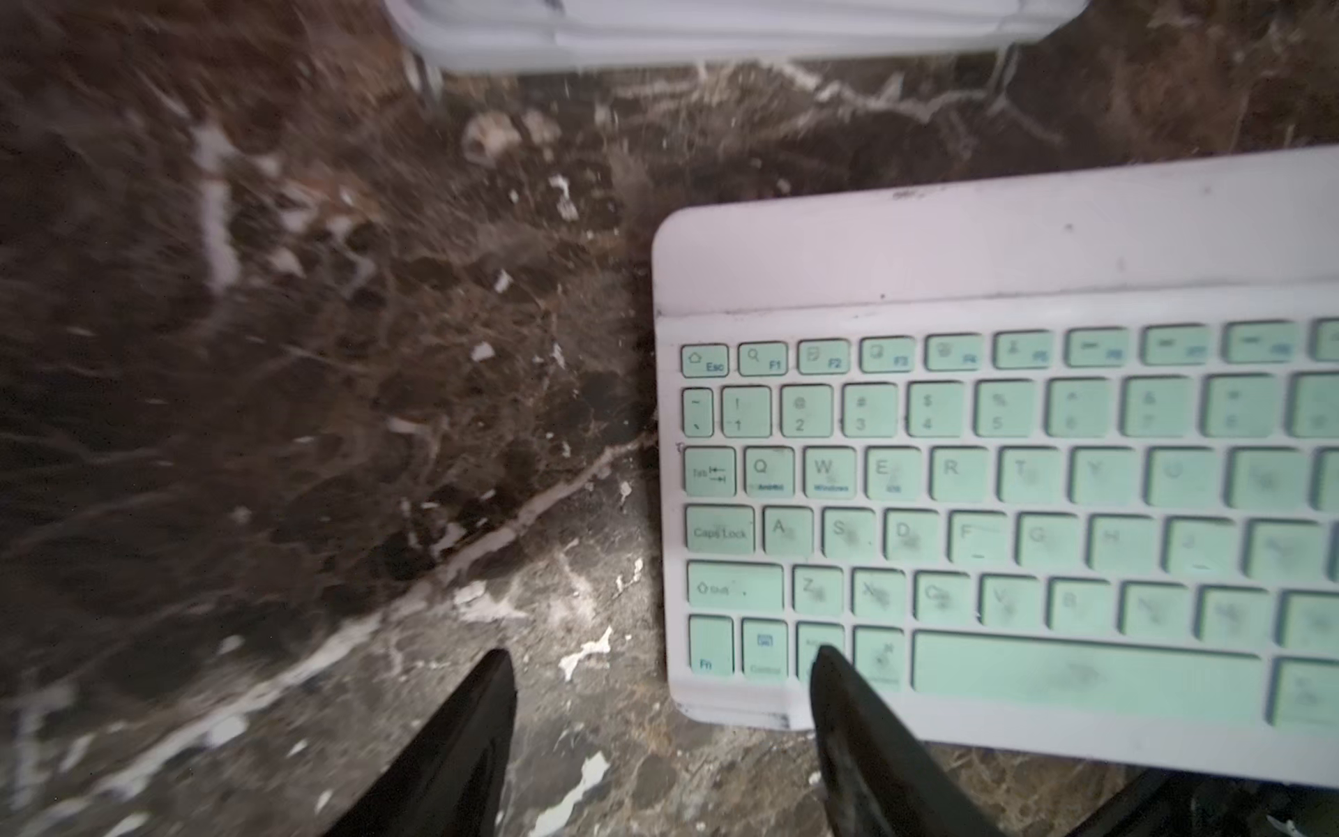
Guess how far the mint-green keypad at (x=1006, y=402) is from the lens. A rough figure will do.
12 centimeters
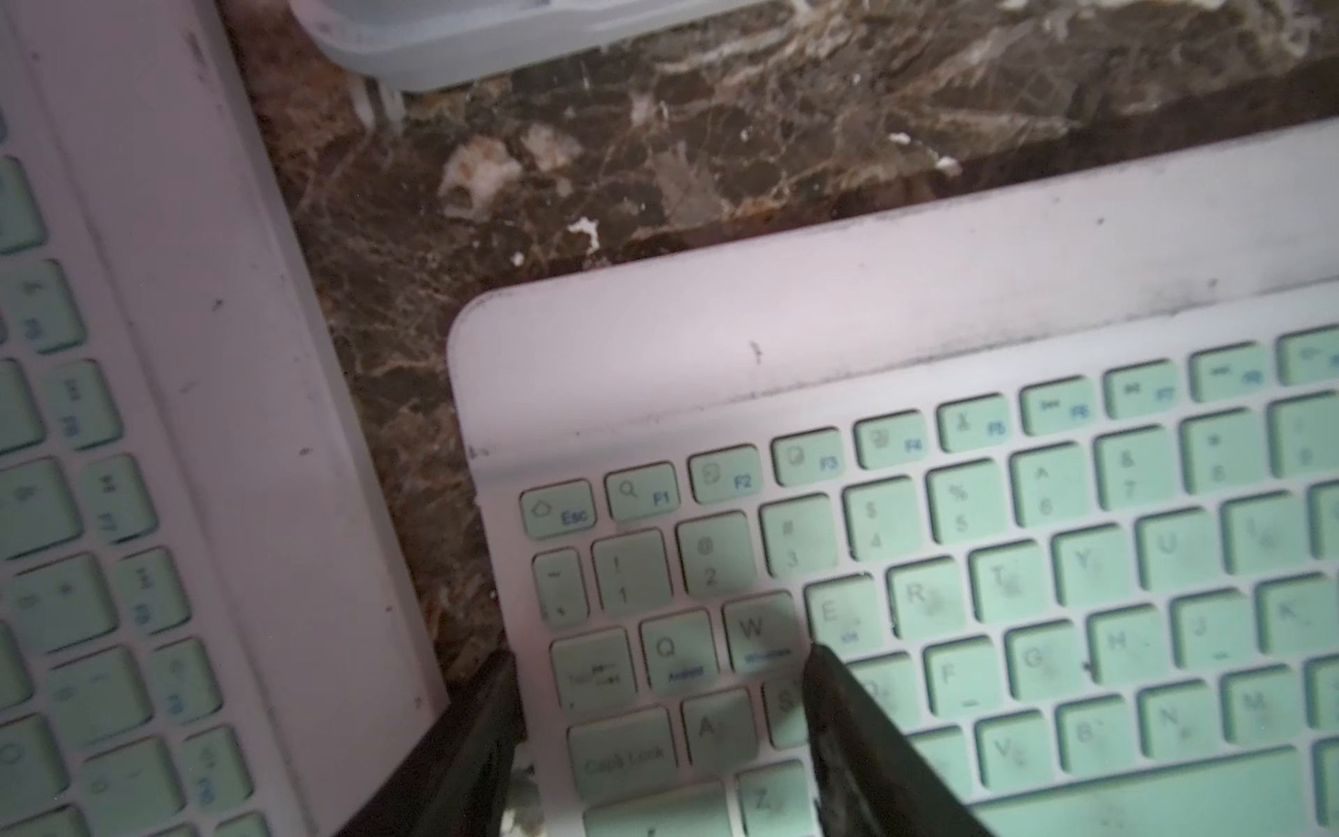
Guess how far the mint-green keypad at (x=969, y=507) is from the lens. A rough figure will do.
9 centimeters
